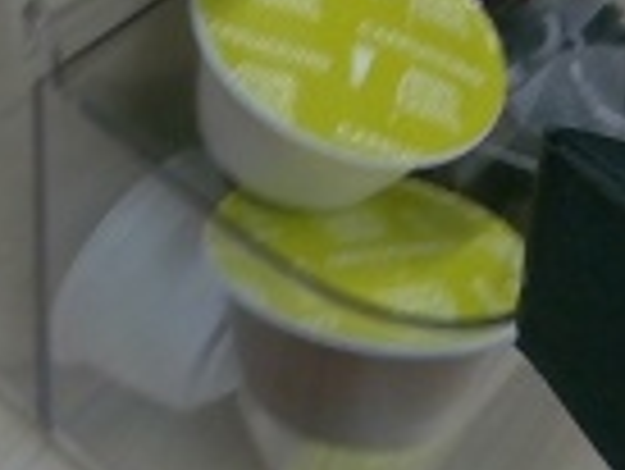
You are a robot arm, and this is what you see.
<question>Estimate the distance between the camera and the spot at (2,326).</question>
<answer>20.9 cm.</answer>
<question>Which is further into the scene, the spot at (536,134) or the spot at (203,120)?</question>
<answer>The spot at (536,134).</answer>
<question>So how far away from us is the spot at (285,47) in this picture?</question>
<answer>16.0 cm.</answer>
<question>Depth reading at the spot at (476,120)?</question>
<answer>16.6 cm.</answer>
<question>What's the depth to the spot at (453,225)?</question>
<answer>17.7 cm.</answer>
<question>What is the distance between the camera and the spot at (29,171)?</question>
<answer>16.3 cm.</answer>
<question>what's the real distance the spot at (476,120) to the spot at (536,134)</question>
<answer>3.6 cm.</answer>
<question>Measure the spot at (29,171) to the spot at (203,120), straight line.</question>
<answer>3.1 cm.</answer>
